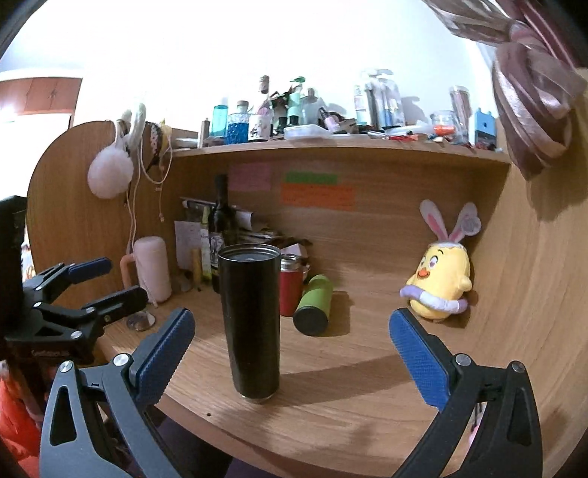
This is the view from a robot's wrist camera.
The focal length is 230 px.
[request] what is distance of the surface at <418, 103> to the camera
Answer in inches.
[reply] 18.5 in
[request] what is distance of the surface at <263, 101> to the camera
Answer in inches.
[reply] 17.3 in
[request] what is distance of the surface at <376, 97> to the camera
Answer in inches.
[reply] 18.0 in
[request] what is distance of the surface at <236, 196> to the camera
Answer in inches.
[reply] 28.1 in
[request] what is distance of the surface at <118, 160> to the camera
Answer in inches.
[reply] 14.0 in
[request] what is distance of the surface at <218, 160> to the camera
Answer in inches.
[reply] 25.4 in
